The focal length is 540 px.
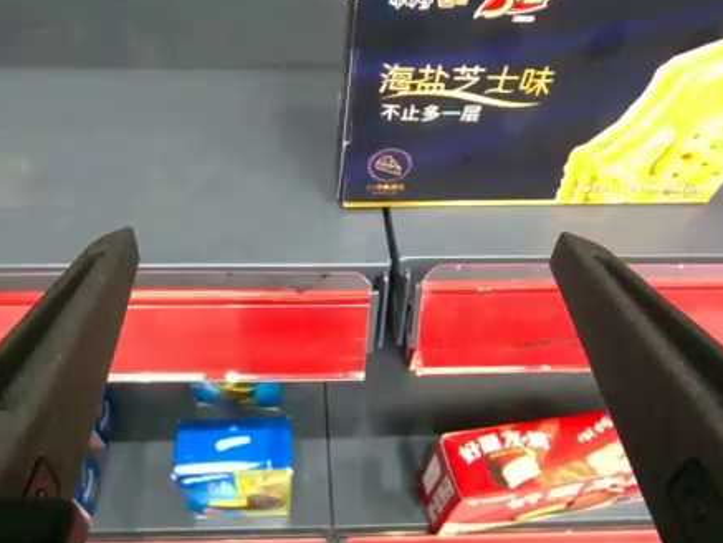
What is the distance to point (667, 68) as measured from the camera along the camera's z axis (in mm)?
196

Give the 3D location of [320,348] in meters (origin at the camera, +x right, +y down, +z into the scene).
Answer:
(-0.018, 0.032, 0.220)

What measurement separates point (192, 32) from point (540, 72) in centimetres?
22.4

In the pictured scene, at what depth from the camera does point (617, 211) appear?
242 mm

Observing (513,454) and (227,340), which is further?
(513,454)

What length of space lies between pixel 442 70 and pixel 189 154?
127mm

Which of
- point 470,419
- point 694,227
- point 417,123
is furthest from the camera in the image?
point 470,419

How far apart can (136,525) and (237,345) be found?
420 mm

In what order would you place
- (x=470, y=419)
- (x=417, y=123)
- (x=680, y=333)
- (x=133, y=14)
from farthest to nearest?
(x=470, y=419) > (x=133, y=14) > (x=417, y=123) > (x=680, y=333)

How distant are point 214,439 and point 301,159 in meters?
0.309

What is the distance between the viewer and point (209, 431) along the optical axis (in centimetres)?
46.8

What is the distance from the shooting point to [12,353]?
78 millimetres

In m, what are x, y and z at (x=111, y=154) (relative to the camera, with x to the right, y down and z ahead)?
(-0.119, -0.055, 0.245)

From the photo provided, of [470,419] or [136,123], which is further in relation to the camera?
[470,419]

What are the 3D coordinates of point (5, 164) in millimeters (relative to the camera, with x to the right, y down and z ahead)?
(-166, -50, 235)

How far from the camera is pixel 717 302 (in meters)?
0.228

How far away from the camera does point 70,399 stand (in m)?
0.082

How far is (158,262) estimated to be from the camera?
208 mm

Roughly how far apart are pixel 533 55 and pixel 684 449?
0.468ft

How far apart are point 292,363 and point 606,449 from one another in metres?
0.390

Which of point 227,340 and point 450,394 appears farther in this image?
point 450,394

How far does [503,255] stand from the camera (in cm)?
22.1

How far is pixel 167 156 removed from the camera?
0.811 ft
